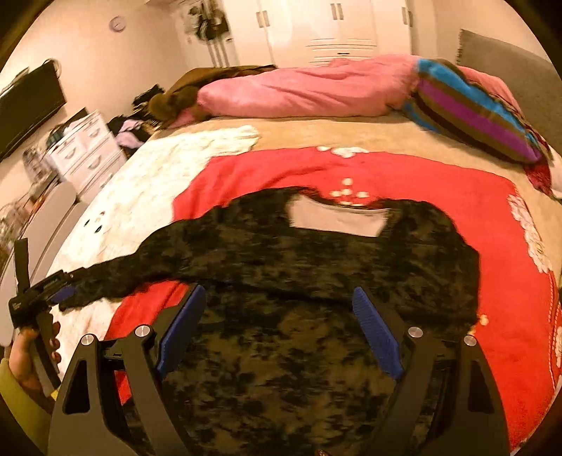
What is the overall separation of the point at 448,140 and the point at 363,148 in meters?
0.329

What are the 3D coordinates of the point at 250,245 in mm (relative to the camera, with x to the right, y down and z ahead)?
(-45, 24, 322)

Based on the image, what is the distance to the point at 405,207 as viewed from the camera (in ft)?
0.981

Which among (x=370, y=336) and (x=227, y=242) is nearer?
(x=370, y=336)

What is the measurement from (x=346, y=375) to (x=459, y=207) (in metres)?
0.364

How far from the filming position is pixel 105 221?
495 mm

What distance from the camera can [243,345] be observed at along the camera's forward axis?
0.233 m

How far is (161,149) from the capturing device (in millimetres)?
745

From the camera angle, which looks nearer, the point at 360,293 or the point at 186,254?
the point at 360,293

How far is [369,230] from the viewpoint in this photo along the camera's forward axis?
312 millimetres

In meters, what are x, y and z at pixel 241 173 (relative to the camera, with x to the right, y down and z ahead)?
(-0.086, -0.125, 0.466)

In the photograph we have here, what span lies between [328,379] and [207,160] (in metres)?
0.596

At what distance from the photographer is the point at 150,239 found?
35.7 centimetres

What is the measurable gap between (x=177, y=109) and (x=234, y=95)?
32.4cm

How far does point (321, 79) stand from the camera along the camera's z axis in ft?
2.026

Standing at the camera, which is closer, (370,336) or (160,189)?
(370,336)

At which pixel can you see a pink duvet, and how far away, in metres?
[309,91], 0.610 metres

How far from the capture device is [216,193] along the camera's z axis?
17.07 inches
